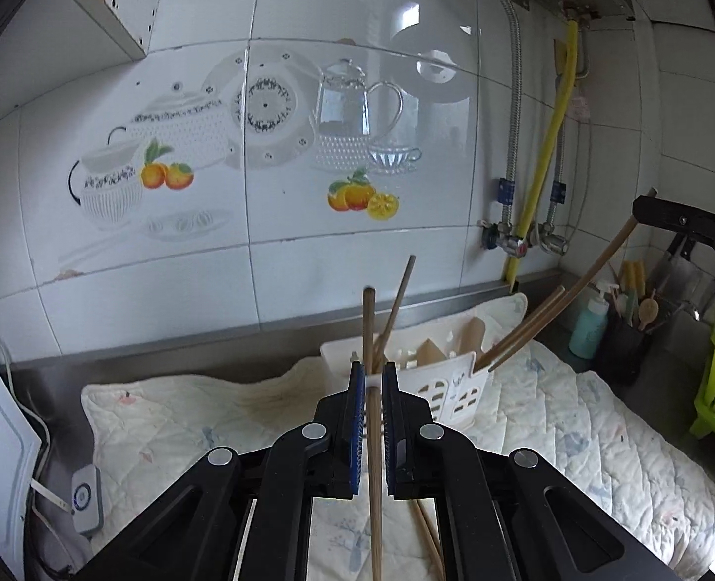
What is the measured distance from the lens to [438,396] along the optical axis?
0.302 m

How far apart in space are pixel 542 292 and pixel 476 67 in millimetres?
479

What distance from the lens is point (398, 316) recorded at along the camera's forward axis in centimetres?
45.5

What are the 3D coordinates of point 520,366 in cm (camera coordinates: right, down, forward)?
(28.7, 13.5, 47.3)

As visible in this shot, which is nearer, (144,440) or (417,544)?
(417,544)

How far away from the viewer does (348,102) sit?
12.70 inches

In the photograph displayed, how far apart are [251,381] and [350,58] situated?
17.29 inches

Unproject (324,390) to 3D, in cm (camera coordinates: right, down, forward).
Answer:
(-5.0, 14.4, 42.5)

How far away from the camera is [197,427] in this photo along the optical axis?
34.6 cm

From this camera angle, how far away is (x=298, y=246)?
14.85 inches

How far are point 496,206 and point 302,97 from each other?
0.357 m

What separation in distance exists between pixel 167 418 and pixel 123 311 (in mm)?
157

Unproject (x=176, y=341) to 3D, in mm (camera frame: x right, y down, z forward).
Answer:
(-238, 66, 346)

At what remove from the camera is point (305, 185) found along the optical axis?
1.141 feet

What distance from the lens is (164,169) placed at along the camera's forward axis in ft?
0.897

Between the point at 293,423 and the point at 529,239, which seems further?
the point at 529,239

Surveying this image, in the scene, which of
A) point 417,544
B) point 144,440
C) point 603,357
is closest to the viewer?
point 417,544

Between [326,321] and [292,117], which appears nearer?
[292,117]

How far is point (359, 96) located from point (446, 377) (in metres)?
0.340

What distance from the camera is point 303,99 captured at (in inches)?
11.88

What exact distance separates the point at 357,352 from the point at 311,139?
250 millimetres

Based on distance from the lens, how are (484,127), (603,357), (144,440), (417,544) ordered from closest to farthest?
(417,544), (144,440), (484,127), (603,357)

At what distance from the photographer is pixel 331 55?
0.943ft
